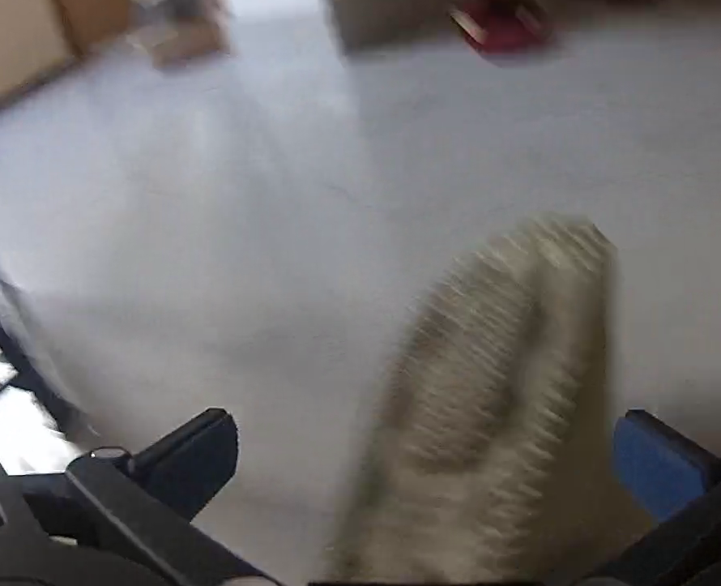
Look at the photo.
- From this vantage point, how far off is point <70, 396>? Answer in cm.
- 43.2 centimetres
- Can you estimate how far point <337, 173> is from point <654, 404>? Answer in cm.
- 40.0 centimetres
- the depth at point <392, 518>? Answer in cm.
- 22.6 centimetres
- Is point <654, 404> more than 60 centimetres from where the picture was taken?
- no
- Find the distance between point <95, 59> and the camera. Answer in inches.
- 81.9 inches
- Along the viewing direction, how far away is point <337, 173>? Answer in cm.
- 59.3 centimetres
